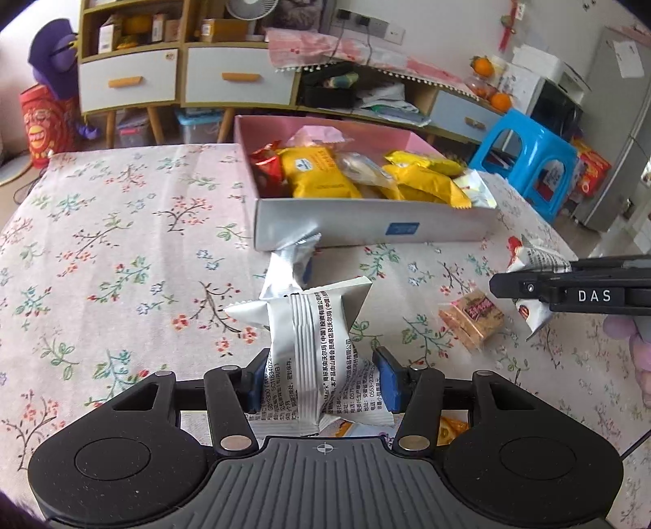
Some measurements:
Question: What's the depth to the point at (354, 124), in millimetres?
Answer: 364 millimetres or so.

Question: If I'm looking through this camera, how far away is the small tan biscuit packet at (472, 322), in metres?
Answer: Roughly 0.19 metres from the viewpoint.

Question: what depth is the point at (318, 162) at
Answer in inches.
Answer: 10 inches, roughly.

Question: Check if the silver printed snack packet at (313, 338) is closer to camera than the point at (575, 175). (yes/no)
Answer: yes

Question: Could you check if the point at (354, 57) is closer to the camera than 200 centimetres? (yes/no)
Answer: yes

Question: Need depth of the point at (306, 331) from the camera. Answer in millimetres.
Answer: Depth: 122 millimetres.

